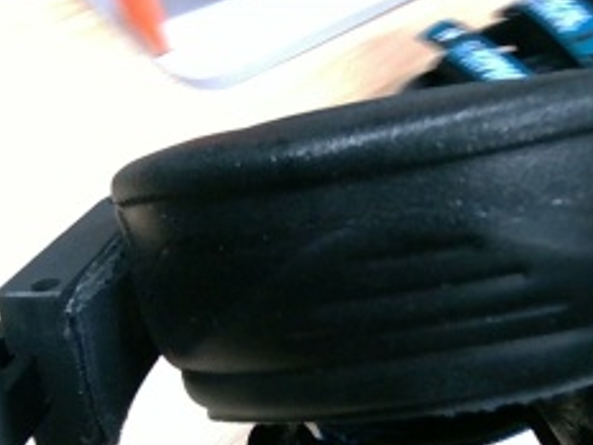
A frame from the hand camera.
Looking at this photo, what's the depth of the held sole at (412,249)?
2.3in.
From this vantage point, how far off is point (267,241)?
It's 2.4in away.
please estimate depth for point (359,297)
Roughly 2.3in from the viewpoint.
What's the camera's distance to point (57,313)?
About 2.9in.
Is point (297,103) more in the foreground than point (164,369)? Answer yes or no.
No
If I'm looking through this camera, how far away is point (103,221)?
Its depth is about 3.7in.
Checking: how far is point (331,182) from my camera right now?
Around 2.2in.
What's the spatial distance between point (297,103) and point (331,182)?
Around 10.7in, point to point.
